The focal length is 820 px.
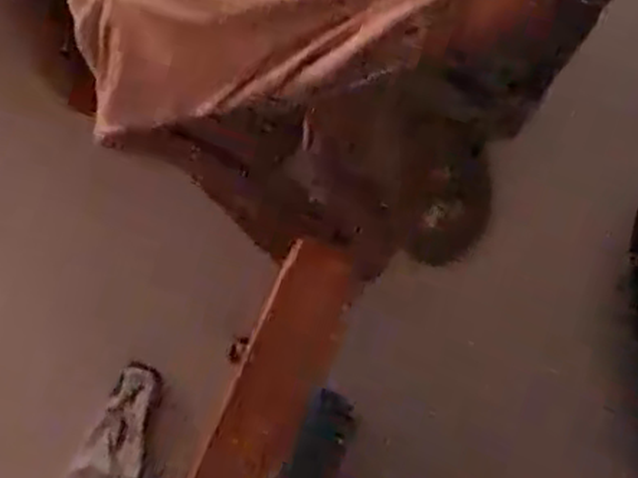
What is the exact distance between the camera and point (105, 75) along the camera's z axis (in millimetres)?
443

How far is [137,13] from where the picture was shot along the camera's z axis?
1.324 feet

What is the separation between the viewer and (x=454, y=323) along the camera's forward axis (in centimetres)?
76.8

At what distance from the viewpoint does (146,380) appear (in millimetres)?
912

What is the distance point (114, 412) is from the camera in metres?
0.92

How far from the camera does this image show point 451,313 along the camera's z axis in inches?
30.42

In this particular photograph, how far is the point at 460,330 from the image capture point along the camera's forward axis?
2.503 ft

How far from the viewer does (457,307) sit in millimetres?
771
